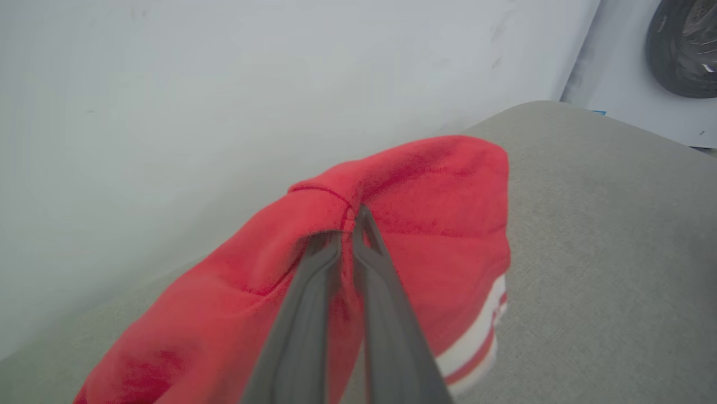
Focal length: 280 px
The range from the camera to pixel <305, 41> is 428 millimetres.
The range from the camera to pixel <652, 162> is 421 millimetres.
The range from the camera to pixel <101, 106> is 344 millimetres.
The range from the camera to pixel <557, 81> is 860 millimetres.
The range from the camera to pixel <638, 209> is 344 millimetres.
